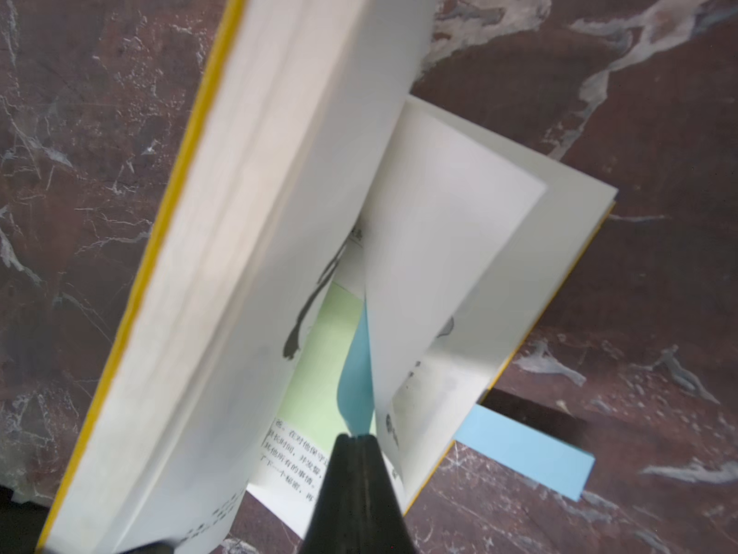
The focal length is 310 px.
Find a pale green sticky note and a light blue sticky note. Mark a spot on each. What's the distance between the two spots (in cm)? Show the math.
Pale green sticky note: pixel (307, 410), depth: about 16.4 cm
Light blue sticky note: pixel (535, 454), depth: about 12.8 cm
Offset in the image plane: about 9.9 cm
Depth offset = 16.4 - 12.8 = 3.6 cm
Distance = sqrt(offset in the image plane^2 + depth offset^2) = sqrt(9.9^2 + 3.6^2) = 10.5 cm
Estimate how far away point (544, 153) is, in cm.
12.7
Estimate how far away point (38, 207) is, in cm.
26.1
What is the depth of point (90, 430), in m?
0.07
